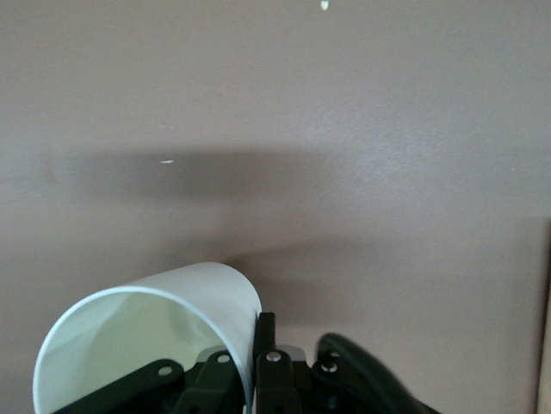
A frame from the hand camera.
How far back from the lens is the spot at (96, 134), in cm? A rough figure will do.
The depth is 20cm.
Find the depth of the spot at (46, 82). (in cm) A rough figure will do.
Around 20cm.
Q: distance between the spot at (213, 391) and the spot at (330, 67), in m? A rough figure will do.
approx 0.17m
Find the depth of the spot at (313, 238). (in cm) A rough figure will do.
20cm or so.
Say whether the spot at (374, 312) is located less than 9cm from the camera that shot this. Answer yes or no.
No.
